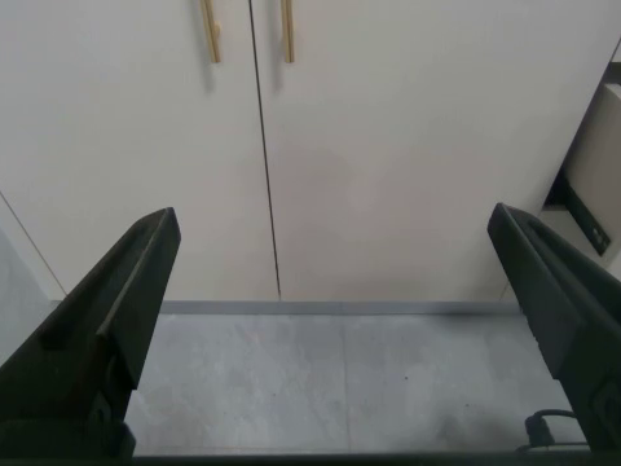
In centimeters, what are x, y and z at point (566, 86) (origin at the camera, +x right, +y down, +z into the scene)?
(29.7, -17.1, 49.0)

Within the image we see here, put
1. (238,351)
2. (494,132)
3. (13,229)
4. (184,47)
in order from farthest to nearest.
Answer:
1. (238,351)
2. (13,229)
3. (494,132)
4. (184,47)

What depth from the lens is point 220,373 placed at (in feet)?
2.511

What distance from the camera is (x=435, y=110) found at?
1.672ft

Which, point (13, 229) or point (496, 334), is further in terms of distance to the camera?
point (496, 334)

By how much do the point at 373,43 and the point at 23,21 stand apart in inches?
14.61

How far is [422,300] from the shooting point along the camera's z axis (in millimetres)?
770

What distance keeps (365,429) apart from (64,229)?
0.580 m

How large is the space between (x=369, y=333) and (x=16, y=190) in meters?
0.638

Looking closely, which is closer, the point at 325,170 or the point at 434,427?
the point at 325,170

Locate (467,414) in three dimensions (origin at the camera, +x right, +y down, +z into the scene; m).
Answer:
(0.268, 0.310, 0.715)

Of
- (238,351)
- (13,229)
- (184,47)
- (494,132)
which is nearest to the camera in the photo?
(184,47)

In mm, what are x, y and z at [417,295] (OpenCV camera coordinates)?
(190, 112, 755)

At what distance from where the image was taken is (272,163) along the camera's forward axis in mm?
559

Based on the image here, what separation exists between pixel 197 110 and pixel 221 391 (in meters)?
0.489

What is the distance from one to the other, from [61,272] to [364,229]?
1.693 ft

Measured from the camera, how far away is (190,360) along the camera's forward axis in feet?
2.562

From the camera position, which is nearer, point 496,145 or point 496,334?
point 496,145

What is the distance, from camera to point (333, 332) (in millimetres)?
826

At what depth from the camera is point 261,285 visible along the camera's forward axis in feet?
2.391

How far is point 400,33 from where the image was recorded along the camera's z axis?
448 mm

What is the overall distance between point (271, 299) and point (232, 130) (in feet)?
1.106

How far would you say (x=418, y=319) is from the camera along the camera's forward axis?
85.0cm
